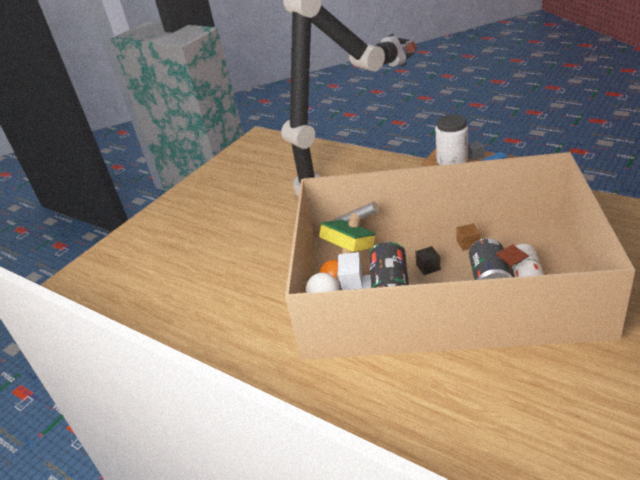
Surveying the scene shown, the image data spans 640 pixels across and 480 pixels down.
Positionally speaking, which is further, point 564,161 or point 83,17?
point 83,17

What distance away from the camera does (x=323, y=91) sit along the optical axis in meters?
4.201

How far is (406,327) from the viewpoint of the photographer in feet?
3.735

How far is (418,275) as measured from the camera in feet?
4.424

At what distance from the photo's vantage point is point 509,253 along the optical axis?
4.091ft

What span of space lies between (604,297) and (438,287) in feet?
0.950

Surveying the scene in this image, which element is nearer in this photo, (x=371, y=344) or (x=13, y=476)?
(x=371, y=344)

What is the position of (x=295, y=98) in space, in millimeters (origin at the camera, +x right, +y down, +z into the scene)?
(-61, -353, 1527)

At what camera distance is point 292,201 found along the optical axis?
1665 millimetres

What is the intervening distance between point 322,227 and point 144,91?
48.92 inches

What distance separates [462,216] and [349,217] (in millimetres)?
276

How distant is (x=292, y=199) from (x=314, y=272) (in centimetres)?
32.9

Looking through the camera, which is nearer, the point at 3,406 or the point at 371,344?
the point at 371,344

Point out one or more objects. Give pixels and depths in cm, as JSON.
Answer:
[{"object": "cube", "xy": [467, 236], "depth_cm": 136.8}]

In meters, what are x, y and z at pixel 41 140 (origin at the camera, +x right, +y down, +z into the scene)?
(-1.377, -0.492, 3.027)

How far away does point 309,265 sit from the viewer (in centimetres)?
139.6

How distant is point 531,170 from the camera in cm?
137.2

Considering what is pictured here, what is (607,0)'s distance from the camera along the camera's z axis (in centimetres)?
414.0
